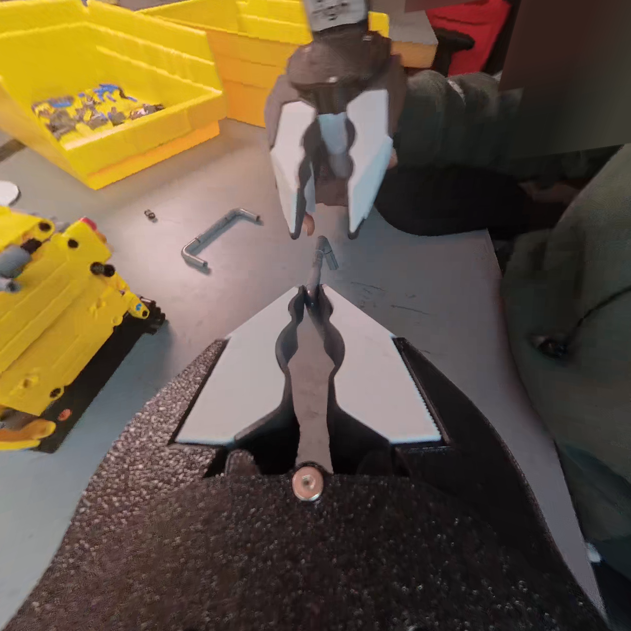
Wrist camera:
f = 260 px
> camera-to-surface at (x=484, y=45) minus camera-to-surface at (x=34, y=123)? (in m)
0.571
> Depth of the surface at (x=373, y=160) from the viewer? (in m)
0.154
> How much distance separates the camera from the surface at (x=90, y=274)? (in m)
0.136
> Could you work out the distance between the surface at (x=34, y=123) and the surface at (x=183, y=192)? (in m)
0.122
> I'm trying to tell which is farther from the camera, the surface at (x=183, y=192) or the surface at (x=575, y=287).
surface at (x=183, y=192)
